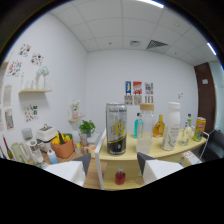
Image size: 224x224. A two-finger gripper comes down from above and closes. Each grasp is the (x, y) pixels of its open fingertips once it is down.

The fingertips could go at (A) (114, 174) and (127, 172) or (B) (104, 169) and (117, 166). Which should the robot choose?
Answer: A

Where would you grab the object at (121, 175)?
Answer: [[111, 172], [129, 174]]

